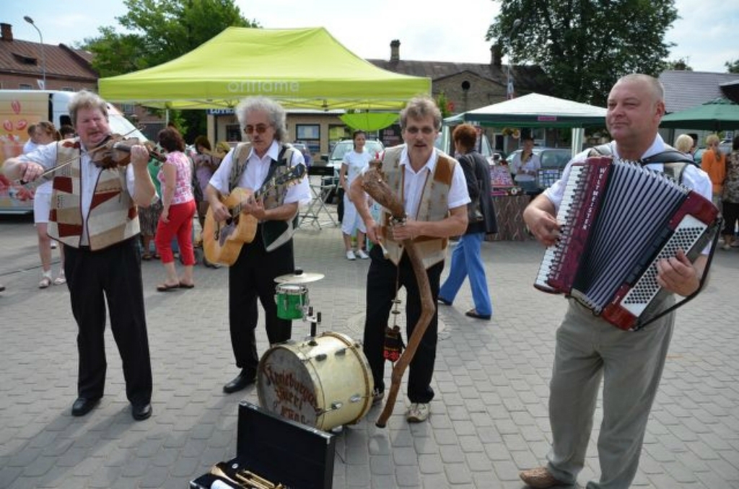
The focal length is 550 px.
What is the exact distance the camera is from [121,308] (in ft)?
11.9

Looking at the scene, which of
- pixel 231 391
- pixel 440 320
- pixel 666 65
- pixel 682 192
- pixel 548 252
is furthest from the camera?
pixel 666 65

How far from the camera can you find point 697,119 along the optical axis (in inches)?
491

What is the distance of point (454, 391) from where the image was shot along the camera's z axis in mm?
4188

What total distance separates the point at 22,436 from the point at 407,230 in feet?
8.86

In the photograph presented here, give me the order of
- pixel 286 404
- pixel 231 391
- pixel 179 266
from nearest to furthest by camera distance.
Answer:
pixel 286 404 < pixel 231 391 < pixel 179 266

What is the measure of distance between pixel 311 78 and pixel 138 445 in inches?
256

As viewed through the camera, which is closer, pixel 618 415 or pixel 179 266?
pixel 618 415

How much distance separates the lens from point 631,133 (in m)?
2.39

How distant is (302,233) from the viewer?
11.3 meters

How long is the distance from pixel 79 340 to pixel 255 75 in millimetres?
6178

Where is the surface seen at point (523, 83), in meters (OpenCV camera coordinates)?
(11.98, -12.54, 43.12)

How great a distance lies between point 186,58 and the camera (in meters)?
9.77

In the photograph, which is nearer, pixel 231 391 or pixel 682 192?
pixel 682 192

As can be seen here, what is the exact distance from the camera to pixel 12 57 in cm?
4816

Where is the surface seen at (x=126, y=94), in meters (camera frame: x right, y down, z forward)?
(-3.79, -2.35, 8.65)

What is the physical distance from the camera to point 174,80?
28.2ft

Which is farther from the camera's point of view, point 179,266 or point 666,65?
point 666,65

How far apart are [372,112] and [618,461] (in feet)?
31.6

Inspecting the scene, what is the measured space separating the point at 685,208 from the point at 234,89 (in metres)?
7.55

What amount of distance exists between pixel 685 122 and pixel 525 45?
30.8 m

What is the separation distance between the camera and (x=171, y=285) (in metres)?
7.00

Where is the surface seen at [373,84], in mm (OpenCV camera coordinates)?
(61, -2450, 8500)
